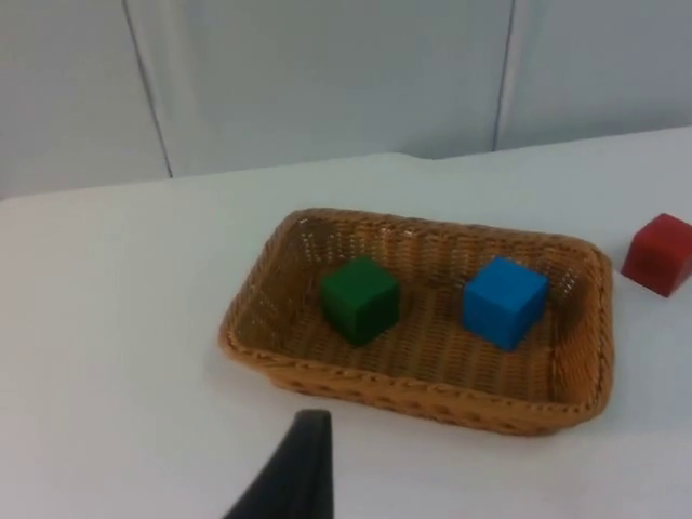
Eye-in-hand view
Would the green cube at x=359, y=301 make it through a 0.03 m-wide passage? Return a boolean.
False
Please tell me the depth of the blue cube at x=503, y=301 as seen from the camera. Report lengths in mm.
~528 mm
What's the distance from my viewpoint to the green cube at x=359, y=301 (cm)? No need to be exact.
~54 cm
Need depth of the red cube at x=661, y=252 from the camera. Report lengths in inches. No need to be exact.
~23 in
